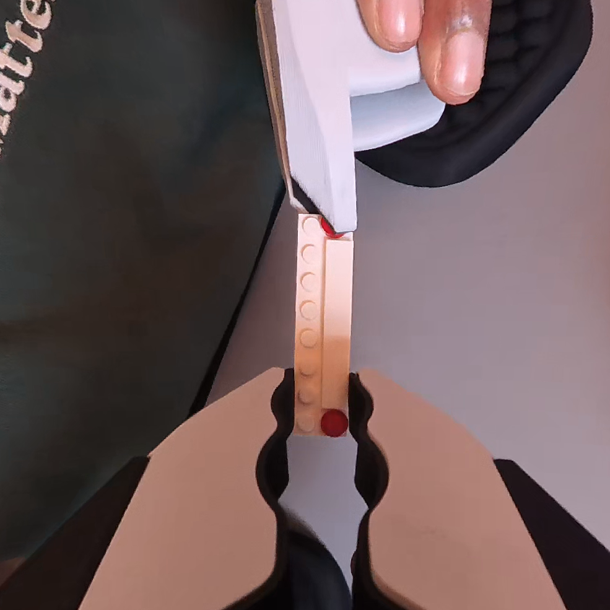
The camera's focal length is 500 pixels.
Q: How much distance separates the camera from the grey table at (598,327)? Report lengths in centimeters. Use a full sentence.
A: Seen from the camera, the grey table at (598,327) lies at a depth of 21.4 cm.
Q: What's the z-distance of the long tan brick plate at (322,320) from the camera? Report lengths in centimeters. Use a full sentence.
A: The distance between the lens and the long tan brick plate at (322,320) is 14.5 cm.
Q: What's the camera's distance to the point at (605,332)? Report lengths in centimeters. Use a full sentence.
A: The distance between the lens and the point at (605,332) is 21.1 cm.
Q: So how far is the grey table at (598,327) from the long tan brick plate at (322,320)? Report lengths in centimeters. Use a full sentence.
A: The grey table at (598,327) and the long tan brick plate at (322,320) are 14.0 cm apart.
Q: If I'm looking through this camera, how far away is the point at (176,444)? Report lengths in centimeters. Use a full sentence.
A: The point at (176,444) has a depth from the camera of 9.6 cm.
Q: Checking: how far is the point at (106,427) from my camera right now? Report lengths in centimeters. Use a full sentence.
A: From the viewpoint of this photo, the point at (106,427) is 25.1 cm away.
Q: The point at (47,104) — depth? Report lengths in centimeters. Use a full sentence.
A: The depth at the point at (47,104) is 23.7 cm.
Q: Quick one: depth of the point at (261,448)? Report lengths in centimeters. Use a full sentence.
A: The distance from the camera to the point at (261,448) is 9.4 cm.
